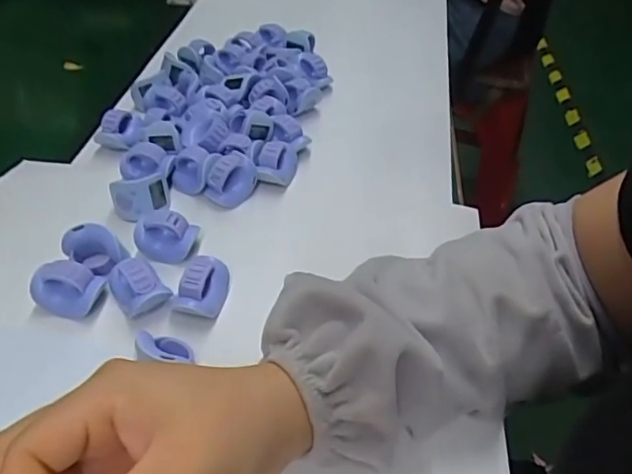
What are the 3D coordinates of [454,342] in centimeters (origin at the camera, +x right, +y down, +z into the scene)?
(6.6, 5.1, 26.9)

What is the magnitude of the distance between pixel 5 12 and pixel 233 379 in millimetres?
1097

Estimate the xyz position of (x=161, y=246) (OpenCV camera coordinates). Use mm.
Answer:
(-107, 6, 389)

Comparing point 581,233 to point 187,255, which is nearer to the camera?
point 581,233

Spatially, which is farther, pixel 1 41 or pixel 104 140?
pixel 1 41

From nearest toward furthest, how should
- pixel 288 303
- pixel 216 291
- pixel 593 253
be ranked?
pixel 288 303
pixel 593 253
pixel 216 291

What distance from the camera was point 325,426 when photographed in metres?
0.236

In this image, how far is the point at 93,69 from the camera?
1.119m

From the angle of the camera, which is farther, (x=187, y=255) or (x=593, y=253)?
(x=187, y=255)

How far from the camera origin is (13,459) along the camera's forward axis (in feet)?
0.636

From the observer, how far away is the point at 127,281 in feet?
1.134

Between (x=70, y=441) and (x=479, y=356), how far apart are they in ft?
0.595

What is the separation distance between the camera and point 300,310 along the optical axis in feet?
0.853

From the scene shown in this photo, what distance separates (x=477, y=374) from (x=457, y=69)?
36.78 inches

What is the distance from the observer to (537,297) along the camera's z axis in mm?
283

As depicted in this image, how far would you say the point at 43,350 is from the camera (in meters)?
0.344

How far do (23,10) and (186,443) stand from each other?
1.078 metres

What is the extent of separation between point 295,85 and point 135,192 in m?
0.190

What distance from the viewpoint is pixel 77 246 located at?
0.374 metres

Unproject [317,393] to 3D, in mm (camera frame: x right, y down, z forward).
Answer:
(1, 66, 237)

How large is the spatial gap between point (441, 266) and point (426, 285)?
2.0 cm

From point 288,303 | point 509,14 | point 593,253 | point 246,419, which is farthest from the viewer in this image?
point 509,14

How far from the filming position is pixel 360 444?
0.242 metres
